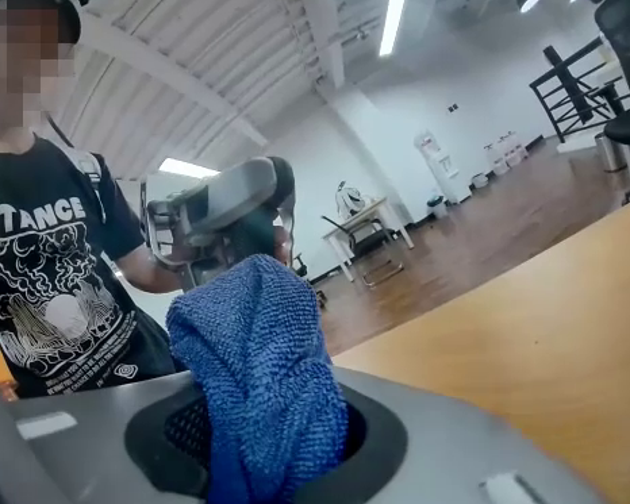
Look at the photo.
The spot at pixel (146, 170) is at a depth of 220.0 cm.
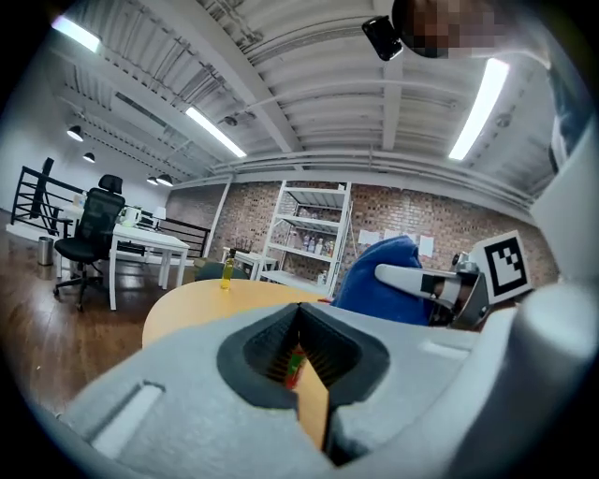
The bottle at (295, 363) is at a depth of 19.8 cm.
